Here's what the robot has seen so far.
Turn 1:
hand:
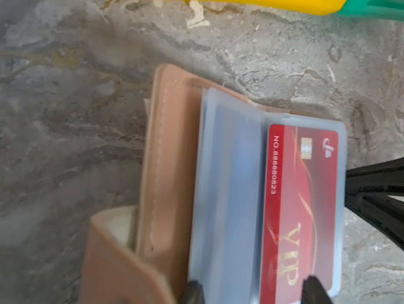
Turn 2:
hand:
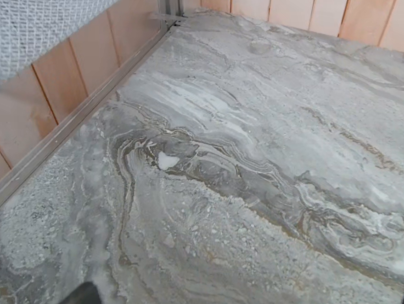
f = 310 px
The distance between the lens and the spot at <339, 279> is 227 millimetres.
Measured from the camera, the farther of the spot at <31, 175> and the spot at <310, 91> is the spot at <310, 91>.
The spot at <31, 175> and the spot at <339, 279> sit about 270 millimetres from each other.
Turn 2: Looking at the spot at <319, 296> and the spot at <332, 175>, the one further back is the spot at <332, 175>.
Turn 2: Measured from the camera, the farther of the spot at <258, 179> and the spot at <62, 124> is the spot at <62, 124>.
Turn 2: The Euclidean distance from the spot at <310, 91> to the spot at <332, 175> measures 121 millimetres.
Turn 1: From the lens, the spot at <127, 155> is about 134 millimetres away.
